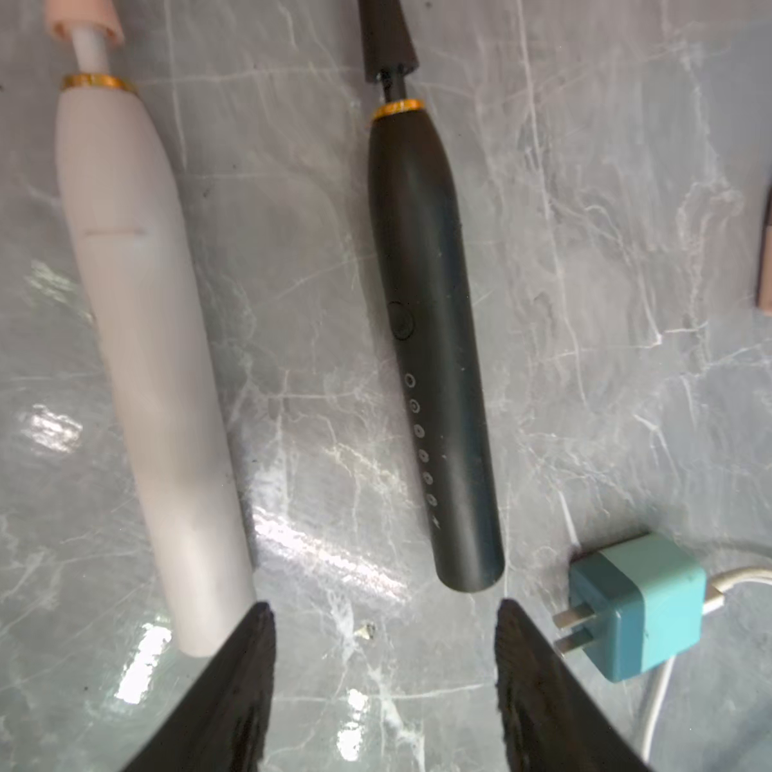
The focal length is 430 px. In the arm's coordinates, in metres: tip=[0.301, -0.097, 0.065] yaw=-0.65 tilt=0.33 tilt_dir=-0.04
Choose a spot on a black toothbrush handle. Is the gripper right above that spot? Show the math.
Black toothbrush handle: pixel (416, 223)
Going straight down, the gripper lands at: (344, 489)
Gap right in the picture: about 0.017 m
Gap up in the picture: about 0.080 m
Picture right, in the arm's axes = (cos(yaw), sin(yaw)) = (cos(-0.65), sin(-0.65)) = (0.796, -0.605)
Picture up, in the arm's axes = (-sin(yaw), cos(yaw)) = (0.605, 0.796)
Move = gap right * picture right + gap up * picture up = 0.017 * (0.796, -0.605) + 0.080 * (0.605, 0.796) = (0.062, 0.053) m
Target = tip + move = (0.301, -0.097) + (0.062, 0.053) = (0.363, -0.044) m
Distance to move = sqrt(0.062^2 + 0.053^2) = 0.082 m
Lined up (within 0.02 m)? 0.082 >= 0.02, so no
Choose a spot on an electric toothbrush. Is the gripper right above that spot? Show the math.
Electric toothbrush: pixel (116, 178)
Going straight down, the gripper lands at: (344, 489)
Gap right in the picture: about -0.049 m
Gap up in the picture: about 0.087 m
Picture right, in the arm's axes = (cos(yaw), sin(yaw)) = (cos(-0.65), sin(-0.65)) = (0.796, -0.605)
Picture up, in the arm's axes = (-sin(yaw), cos(yaw)) = (0.605, 0.796)
Move = gap right * picture right + gap up * picture up = -0.049 * (0.796, -0.605) + 0.087 * (0.605, 0.796) = (0.014, 0.099) m
Target = tip + move = (0.301, -0.097) + (0.014, 0.099) = (0.315, 0.002) m
Distance to move = sqrt(0.014^2 + 0.099^2) = 0.100 m
Lined up (within 0.02 m)? 0.100 >= 0.02, so no
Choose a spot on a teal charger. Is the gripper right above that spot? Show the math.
Teal charger: pixel (635, 585)
Going straight down, the gripper lands at: (344, 489)
Gap right in the picture: about 0.108 m
Gap up in the picture: about -0.043 m
Picture right, in the arm's axes = (cos(yaw), sin(yaw)) = (cos(-0.65), sin(-0.65)) = (0.796, -0.605)
Picture up, in the arm's axes = (-sin(yaw), cos(yaw)) = (0.605, 0.796)
Move = gap right * picture right + gap up * picture up = 0.108 * (0.796, -0.605) + (-0.043) * (0.605, 0.796) = (0.060, -0.100) m
Target = tip + move = (0.301, -0.097) + (0.060, -0.100) = (0.361, -0.197) m
Distance to move = sqrt(0.060^2 + (-0.100)^2) = 0.117 m
Lined up (within 0.02 m)? 0.117 >= 0.02, so no
